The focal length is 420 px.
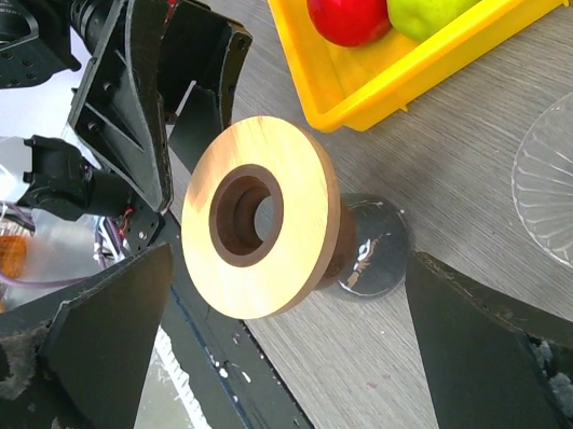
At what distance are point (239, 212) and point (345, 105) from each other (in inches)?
4.67

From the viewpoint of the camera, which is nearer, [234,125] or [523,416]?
[523,416]

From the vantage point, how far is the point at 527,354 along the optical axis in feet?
0.24

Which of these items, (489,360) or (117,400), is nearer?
(489,360)

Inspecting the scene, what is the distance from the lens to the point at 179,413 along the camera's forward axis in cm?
47.6

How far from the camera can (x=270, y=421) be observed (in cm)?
39.4

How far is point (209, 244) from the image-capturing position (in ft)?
0.88

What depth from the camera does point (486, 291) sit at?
4.01 inches

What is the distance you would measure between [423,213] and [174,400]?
353 mm

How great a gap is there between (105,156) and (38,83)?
0.397ft

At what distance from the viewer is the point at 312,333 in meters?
0.38

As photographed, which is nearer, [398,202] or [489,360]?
[489,360]

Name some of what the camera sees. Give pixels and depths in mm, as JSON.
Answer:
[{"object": "dripper", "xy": [311, 208], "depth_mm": 220}]

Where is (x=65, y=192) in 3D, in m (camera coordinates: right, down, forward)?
(-0.264, -0.027, 0.506)

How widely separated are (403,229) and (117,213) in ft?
1.36

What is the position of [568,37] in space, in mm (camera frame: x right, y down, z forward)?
(191, -120, 277)

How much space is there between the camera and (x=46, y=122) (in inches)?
31.18

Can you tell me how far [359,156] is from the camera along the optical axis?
1.223 feet
